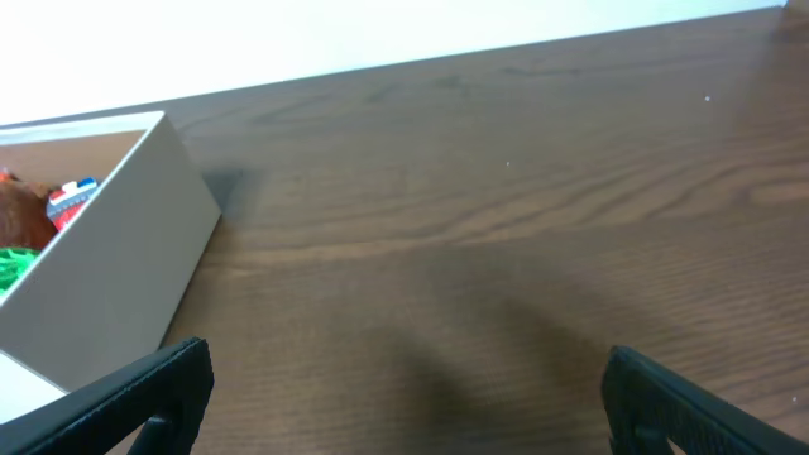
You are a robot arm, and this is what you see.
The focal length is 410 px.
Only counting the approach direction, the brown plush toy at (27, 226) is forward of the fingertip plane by 19 cm.
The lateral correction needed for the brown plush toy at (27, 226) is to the left.
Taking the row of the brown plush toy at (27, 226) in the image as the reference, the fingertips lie below it.
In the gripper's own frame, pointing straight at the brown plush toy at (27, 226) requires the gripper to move down.
